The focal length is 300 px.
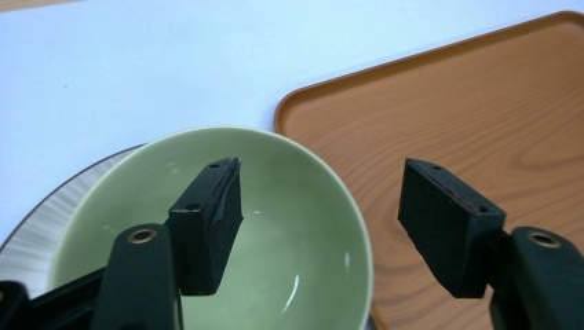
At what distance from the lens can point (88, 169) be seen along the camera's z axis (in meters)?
0.168

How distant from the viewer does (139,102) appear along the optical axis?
0.226 meters

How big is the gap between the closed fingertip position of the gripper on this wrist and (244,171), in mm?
59

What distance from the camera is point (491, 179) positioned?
0.228 metres

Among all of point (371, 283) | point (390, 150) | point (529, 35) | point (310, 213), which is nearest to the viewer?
point (371, 283)

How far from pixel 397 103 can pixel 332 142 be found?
0.234 feet

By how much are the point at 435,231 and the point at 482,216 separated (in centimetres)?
1.6

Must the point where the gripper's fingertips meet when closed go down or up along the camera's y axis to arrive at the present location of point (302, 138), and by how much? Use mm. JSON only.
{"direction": "up", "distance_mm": 28}

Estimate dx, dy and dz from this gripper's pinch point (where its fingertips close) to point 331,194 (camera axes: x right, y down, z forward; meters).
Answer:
(0.009, 0.006, 0.027)

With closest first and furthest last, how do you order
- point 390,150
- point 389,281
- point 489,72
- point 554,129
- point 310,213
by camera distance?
point 310,213
point 389,281
point 390,150
point 554,129
point 489,72

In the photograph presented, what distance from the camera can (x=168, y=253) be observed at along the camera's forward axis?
6.2cm

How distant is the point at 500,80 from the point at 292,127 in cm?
20.6

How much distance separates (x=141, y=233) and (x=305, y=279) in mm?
114

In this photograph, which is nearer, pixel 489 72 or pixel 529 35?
pixel 489 72

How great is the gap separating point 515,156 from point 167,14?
1.059 feet

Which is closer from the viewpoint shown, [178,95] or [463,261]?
[463,261]

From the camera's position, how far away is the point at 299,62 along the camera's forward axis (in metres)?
0.262

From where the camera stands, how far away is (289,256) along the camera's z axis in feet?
0.567

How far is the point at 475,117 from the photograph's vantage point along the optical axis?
25.3 centimetres

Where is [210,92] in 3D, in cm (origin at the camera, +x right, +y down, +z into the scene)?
(-6.5, -5.8, 23.7)

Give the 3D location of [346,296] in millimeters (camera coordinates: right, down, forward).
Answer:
(24, 58, 132)

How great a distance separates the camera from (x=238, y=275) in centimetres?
16.8

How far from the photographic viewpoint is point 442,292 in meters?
0.186

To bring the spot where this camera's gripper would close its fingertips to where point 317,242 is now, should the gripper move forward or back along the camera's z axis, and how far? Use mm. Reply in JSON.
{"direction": "forward", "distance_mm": 44}

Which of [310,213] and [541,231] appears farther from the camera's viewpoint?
[310,213]

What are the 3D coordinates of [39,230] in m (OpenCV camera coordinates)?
(-0.133, 0.034, 0.155)

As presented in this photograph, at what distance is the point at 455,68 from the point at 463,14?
92mm
